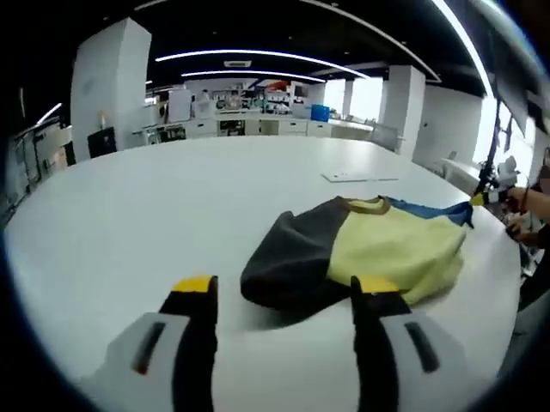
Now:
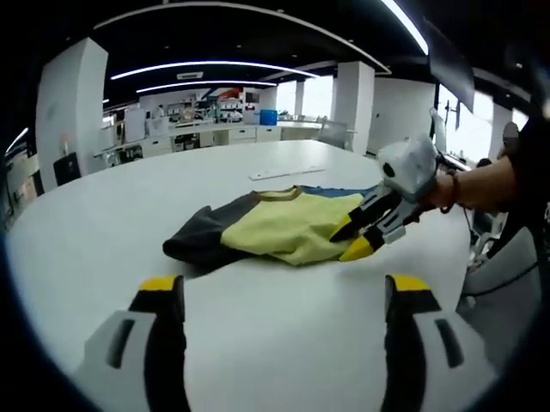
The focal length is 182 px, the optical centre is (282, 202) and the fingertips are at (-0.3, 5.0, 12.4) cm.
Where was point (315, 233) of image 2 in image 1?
[428, 264]
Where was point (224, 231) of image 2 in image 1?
[331, 254]
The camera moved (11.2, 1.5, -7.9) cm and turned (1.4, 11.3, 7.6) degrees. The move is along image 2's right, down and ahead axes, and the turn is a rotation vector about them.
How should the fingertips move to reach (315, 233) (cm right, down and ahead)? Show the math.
Same point in image 1: (428, 264)
Lens distortion: too large to triangulate
Estimated depth ≈ 27.3 cm
Right of the camera ≈ 5.2 cm
Down from the camera ≈ 4.8 cm
Offset = (right, down, depth) - fingertips = (5.2, 4.8, 27.3) - (-0.3, 5.0, 12.4) = (5.5, -0.2, 14.9) cm
Between the fingers? no
